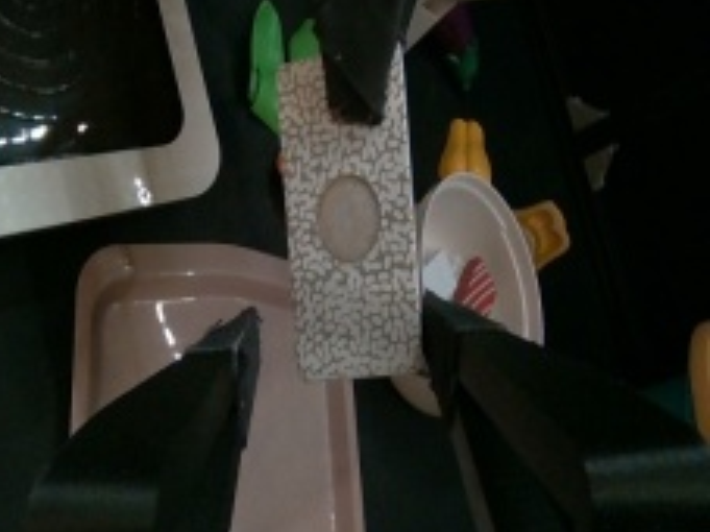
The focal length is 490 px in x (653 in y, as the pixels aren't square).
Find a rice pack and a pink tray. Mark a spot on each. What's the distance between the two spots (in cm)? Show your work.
Rice pack: pixel (348, 220), depth: about 13.2 cm
Pink tray: pixel (289, 496), depth: about 26.7 cm
Difference in the image plane: about 10.5 cm
Depth difference = 26.7 - 13.2 = 13.5 cm
Total distance = sqrt(difference in the image plane^2 + depth difference^2) = sqrt(10.5^2 + 13.5^2) = 17.1 cm
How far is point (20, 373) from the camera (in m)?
0.209
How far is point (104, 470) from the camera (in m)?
0.074
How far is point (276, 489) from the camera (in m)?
0.263
